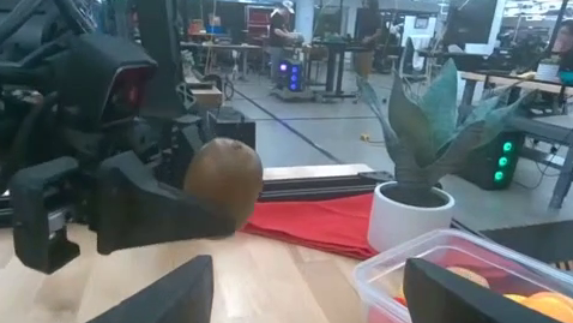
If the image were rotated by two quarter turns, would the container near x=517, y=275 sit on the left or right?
Left
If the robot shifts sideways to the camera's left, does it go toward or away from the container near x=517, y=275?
Away from
